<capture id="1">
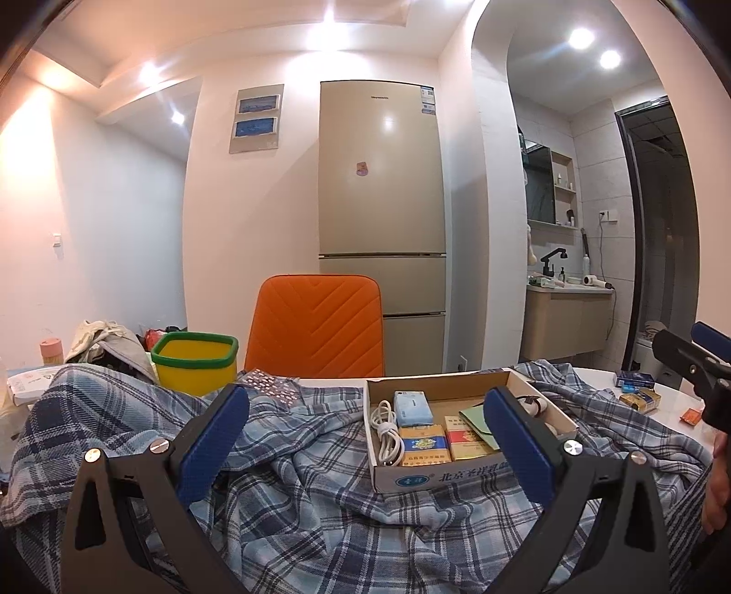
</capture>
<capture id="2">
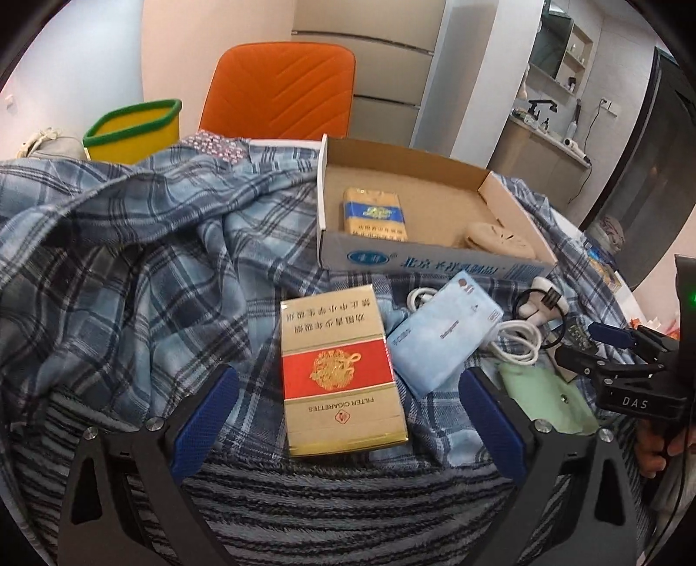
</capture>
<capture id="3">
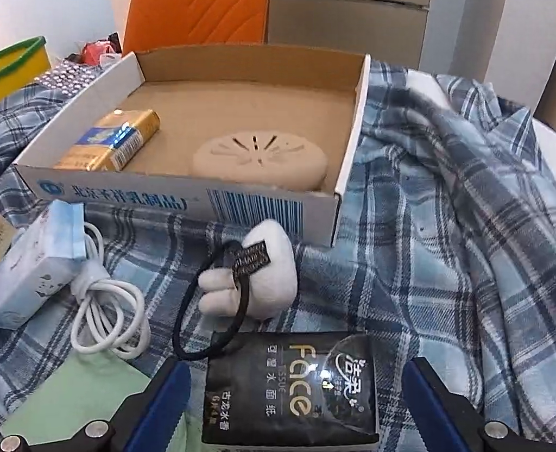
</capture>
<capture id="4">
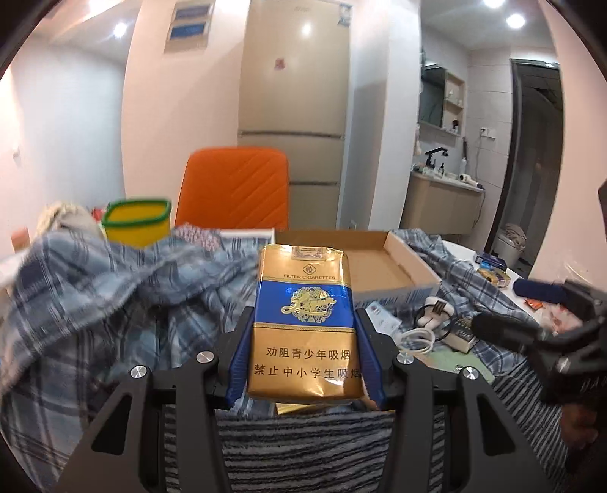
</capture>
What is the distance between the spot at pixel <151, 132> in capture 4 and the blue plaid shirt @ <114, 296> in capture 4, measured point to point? Somewhere around 163.3 cm.
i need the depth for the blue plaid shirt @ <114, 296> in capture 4 About 12.2 cm from the camera.
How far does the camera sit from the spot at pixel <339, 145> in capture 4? I'd estimate 104.5 cm.
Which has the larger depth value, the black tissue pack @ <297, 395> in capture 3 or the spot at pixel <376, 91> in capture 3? The spot at pixel <376, 91> in capture 3 is farther.
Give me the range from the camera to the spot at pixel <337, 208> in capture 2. That's 25.2 cm.
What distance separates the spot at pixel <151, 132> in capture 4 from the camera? Roughly 118.8 cm.
